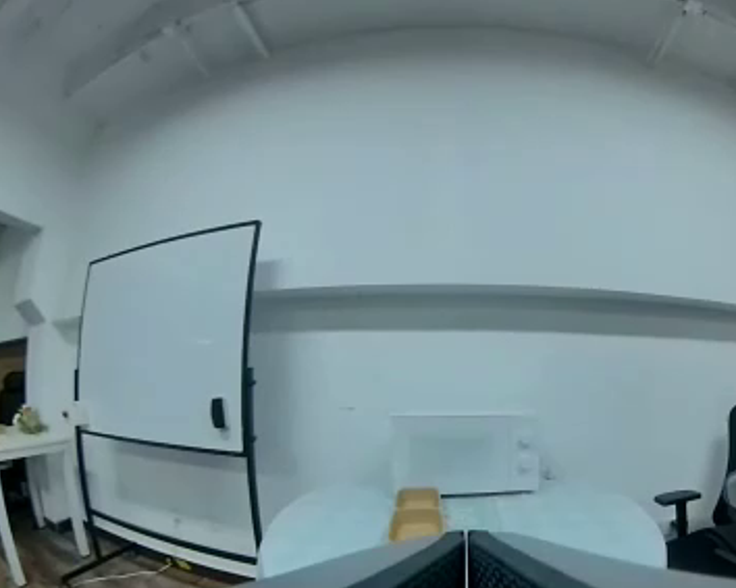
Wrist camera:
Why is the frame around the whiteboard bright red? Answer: The whiteboard's frame is black, not bright red.
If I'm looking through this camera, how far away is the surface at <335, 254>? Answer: 1.34m, roughly.
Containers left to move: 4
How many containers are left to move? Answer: 4 containers
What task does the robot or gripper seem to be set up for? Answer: Possibly handling a container near the microwave
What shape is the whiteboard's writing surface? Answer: Rectangular
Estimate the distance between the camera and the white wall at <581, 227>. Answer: Somewhere near 1.10m.
